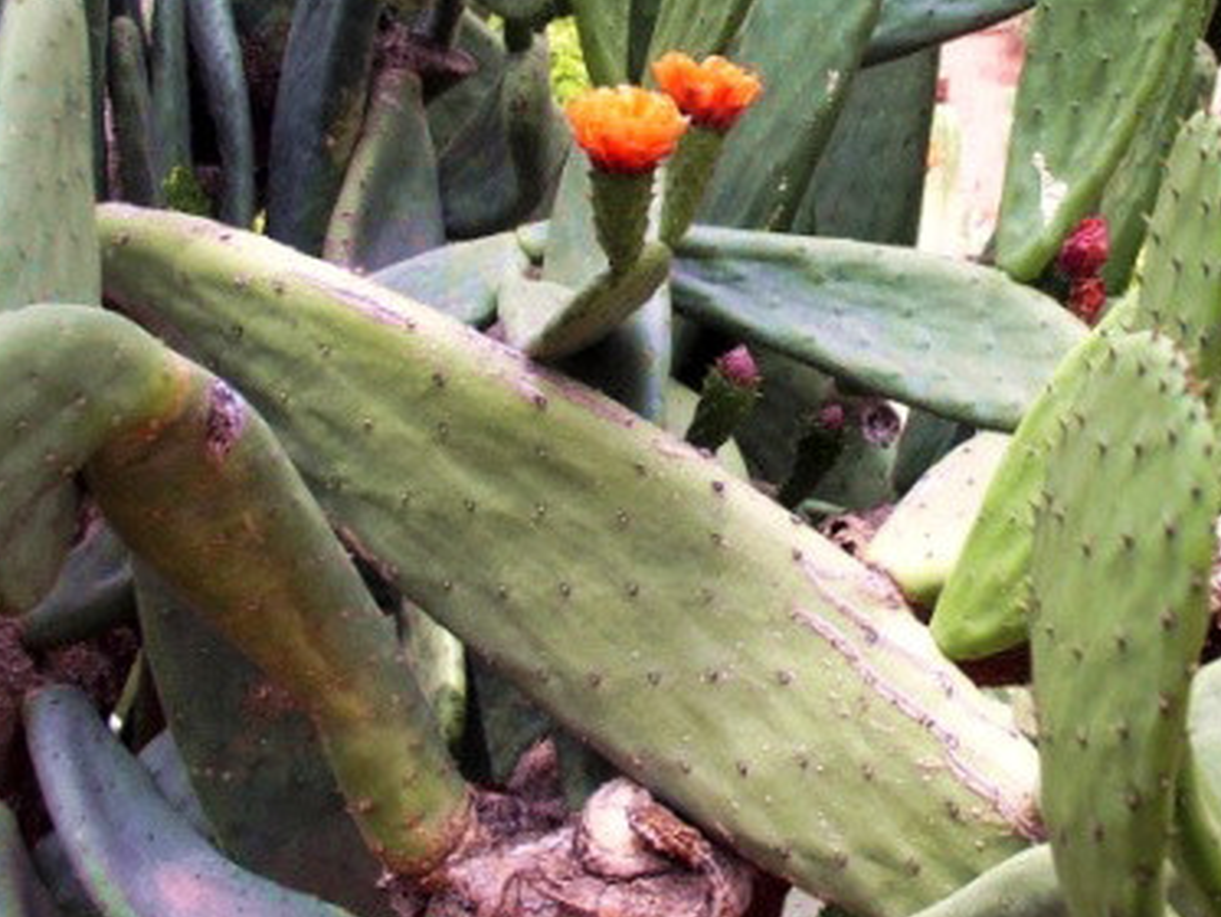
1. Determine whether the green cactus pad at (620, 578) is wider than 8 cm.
Yep
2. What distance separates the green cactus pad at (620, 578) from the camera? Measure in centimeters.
About 132.0 cm
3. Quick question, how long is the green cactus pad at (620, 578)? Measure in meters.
About 0.434 m
